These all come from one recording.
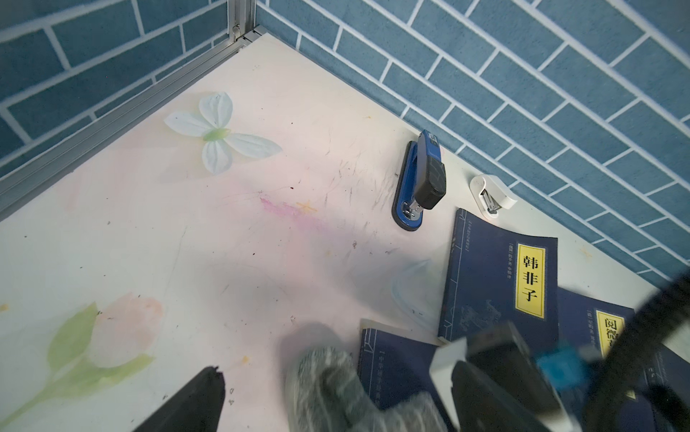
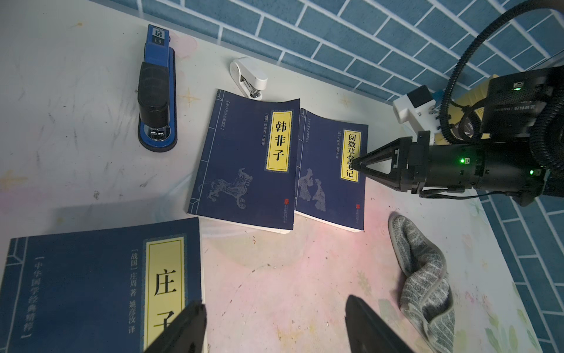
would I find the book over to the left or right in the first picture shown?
Right.
